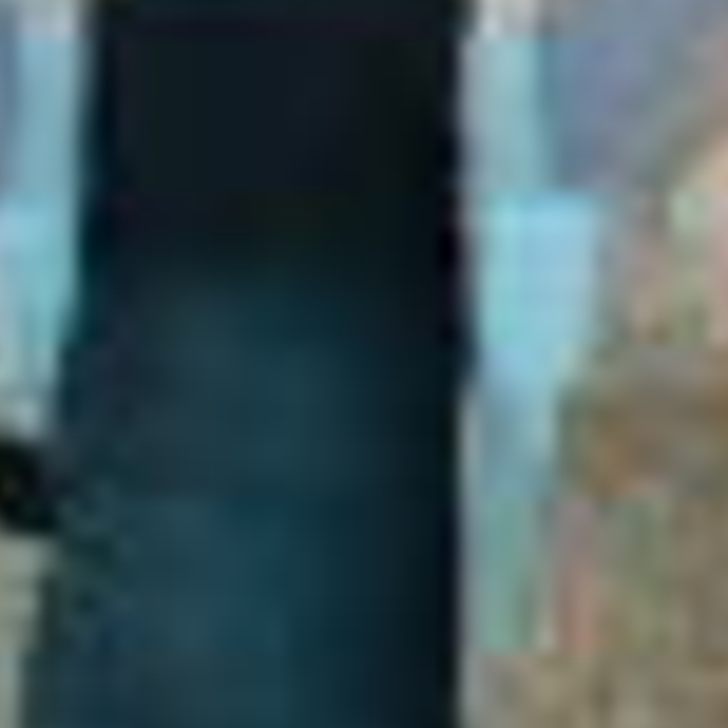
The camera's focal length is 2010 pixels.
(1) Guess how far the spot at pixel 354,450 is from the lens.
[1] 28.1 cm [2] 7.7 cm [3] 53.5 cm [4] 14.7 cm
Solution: 4
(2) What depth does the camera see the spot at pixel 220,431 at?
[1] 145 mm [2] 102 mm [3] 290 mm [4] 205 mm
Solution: 1
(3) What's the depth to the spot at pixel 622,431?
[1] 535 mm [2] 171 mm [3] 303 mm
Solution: 3
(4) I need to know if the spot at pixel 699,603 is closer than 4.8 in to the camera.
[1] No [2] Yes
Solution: 1
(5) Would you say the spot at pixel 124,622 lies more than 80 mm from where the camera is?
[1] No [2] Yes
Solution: 2
